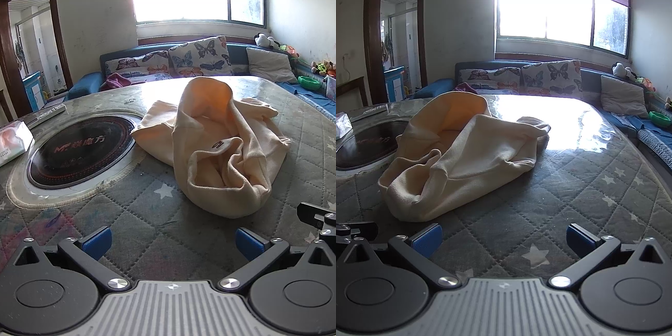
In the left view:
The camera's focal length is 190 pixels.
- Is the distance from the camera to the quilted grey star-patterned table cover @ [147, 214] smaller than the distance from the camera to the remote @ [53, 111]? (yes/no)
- yes
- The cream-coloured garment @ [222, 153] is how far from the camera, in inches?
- Maybe 8.2 inches.
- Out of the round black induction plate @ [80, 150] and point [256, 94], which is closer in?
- Pretty sure it's the round black induction plate @ [80, 150].
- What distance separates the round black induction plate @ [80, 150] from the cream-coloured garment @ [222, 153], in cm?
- About 25.0 centimeters apart.
